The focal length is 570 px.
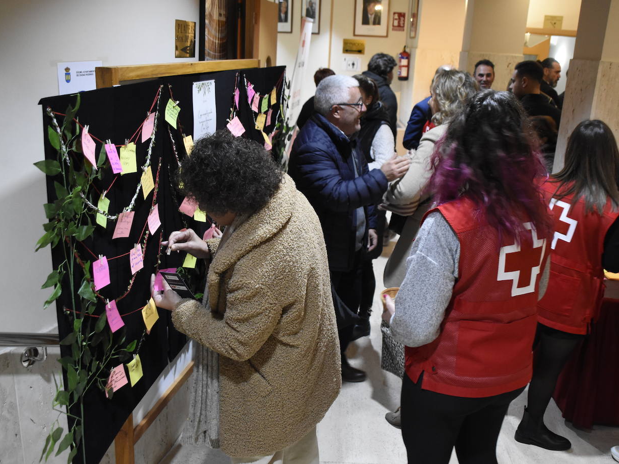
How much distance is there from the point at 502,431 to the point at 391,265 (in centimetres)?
103

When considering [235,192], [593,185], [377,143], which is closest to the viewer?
[235,192]

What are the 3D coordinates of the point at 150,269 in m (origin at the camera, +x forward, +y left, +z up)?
(1.77, 0.50, -0.12)

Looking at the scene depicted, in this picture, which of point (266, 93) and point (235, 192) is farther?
point (266, 93)

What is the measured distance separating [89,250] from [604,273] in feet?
7.66

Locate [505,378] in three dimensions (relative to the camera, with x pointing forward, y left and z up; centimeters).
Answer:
(160, -56, -42)

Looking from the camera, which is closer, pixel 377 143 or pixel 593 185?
pixel 593 185

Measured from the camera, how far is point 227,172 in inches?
58.5

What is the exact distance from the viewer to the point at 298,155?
106 inches

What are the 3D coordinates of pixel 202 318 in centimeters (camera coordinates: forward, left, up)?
(162, 31, -25)

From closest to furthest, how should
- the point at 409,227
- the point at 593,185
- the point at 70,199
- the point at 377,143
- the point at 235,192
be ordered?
the point at 70,199, the point at 235,192, the point at 593,185, the point at 409,227, the point at 377,143

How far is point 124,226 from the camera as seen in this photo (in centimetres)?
156

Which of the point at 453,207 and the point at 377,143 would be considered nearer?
the point at 453,207

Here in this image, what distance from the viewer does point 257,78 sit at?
2734mm

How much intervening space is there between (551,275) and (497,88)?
4.36 m

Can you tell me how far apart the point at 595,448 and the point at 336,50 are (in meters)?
7.86

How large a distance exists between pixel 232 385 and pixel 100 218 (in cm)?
65

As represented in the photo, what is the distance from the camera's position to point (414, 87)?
8.44 m

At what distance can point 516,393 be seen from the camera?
168 centimetres

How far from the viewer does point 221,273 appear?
1598mm

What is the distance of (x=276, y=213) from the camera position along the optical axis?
1.54 metres

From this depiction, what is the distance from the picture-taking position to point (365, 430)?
2877 mm

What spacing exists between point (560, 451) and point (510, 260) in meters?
1.73
